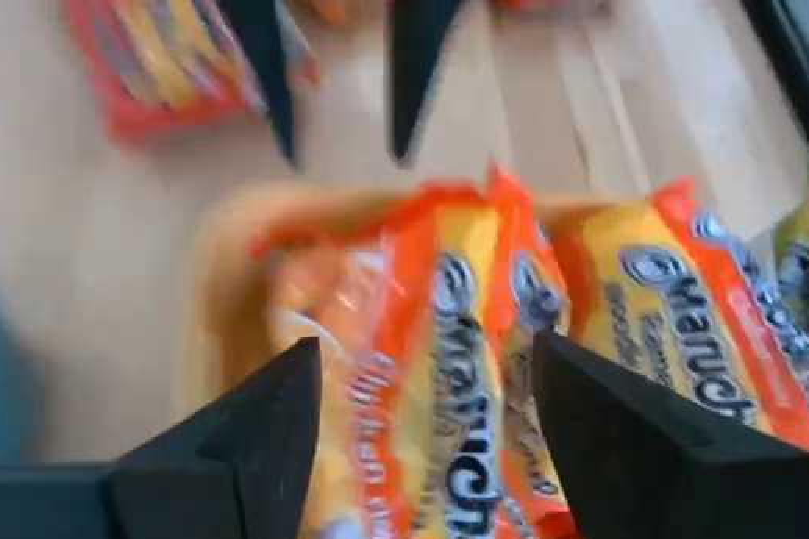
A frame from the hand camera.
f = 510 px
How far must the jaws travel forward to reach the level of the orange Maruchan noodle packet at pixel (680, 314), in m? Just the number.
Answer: 0.073
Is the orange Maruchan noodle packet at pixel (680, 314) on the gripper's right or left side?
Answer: right
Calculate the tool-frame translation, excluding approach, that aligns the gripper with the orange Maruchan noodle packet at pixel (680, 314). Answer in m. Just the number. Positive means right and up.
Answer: [0.103, -0.020]
